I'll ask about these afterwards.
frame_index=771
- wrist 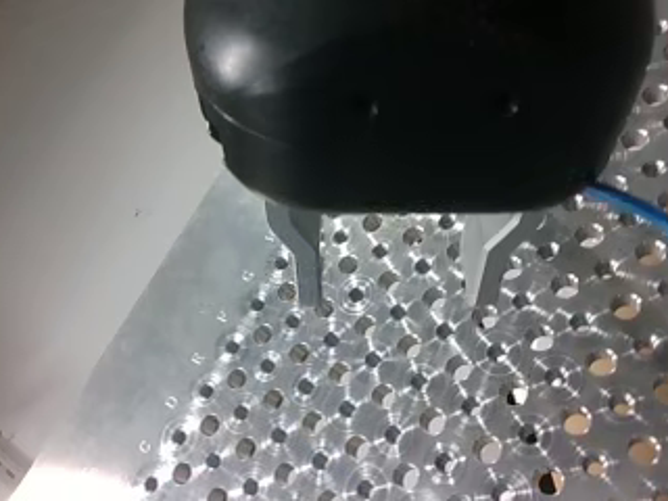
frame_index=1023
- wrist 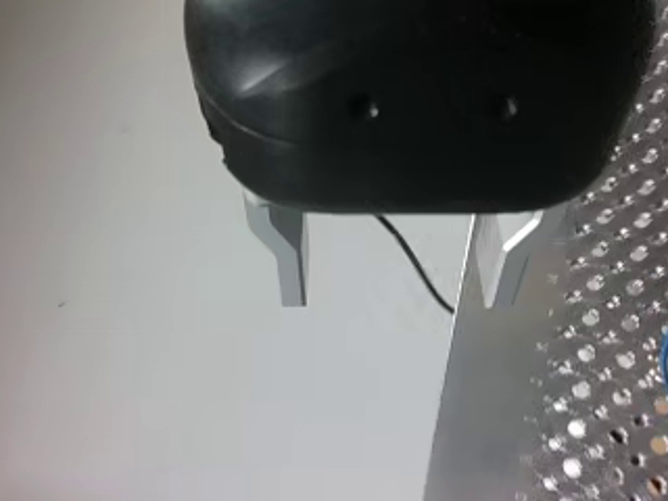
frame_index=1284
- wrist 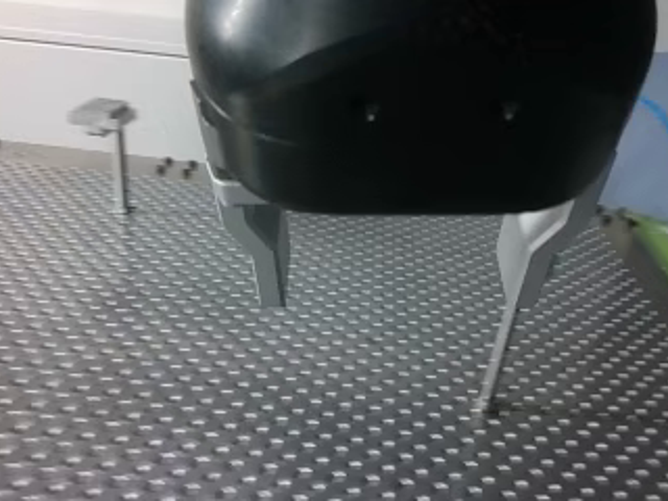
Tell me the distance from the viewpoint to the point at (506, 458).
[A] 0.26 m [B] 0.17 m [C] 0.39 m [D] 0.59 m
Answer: [C]
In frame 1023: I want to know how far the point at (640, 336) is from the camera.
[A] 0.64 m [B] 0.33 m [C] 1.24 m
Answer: [B]
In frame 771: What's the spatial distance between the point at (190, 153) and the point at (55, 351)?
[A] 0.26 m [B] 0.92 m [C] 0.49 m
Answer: [C]
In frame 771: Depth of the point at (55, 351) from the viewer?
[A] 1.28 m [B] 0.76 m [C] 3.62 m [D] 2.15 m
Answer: [A]
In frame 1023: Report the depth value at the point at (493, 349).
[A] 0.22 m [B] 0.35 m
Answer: [B]
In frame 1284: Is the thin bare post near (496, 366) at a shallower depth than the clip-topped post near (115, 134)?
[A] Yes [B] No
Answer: [A]
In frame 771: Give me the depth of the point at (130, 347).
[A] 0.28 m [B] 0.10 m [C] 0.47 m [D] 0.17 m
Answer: [A]
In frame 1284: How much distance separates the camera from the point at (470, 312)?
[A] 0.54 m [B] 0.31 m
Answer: [A]
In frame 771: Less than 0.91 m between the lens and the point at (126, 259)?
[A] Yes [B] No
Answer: [B]
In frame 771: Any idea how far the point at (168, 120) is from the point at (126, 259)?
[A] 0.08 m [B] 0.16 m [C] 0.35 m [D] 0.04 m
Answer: [C]
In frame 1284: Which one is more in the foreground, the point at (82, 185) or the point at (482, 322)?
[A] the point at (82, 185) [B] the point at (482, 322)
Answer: [B]
